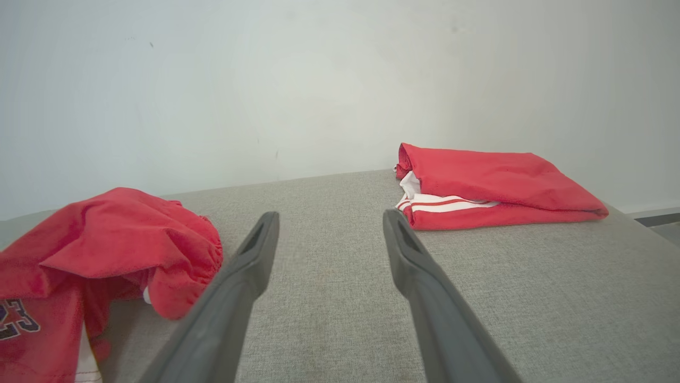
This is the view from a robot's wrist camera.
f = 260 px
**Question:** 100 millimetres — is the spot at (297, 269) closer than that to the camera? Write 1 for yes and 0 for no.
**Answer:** 0

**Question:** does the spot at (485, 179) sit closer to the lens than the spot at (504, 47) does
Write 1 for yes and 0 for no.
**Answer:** 1

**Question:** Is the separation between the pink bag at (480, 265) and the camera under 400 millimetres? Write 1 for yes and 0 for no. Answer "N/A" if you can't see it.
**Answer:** N/A

